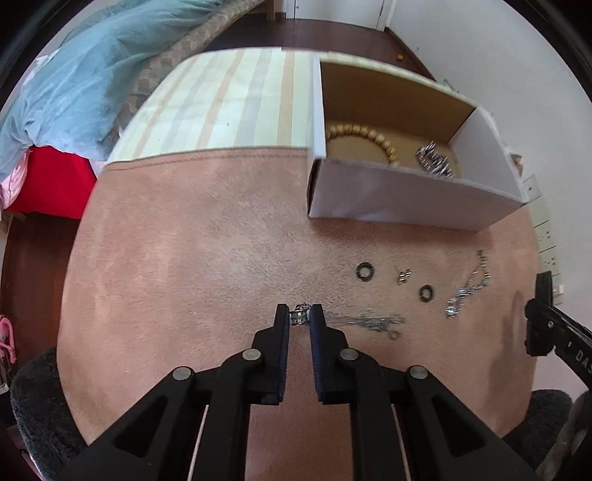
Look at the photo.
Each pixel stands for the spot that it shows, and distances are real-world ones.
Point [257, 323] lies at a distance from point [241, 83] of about 27.4 cm.
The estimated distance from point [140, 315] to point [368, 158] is 23.7 cm.
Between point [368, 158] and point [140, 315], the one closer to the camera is point [140, 315].
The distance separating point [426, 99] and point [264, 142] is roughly 16.6 cm.
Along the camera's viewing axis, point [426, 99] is 15.8 cm out.
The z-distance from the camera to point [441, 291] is 16.0 cm.
